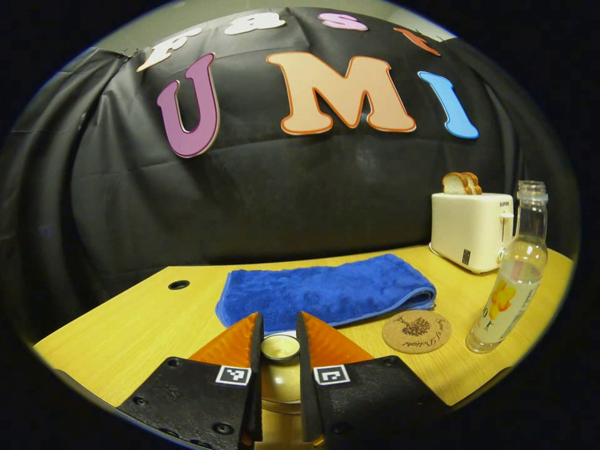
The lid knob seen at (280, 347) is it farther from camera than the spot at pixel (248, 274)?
no
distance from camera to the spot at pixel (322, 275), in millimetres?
I'd estimate 327 millimetres.
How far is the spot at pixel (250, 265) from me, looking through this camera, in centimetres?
It's about 52.7 centimetres away.
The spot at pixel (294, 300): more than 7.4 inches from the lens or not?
yes
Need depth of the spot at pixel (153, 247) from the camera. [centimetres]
It's about 49.5 centimetres away.
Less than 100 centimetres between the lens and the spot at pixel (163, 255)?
yes
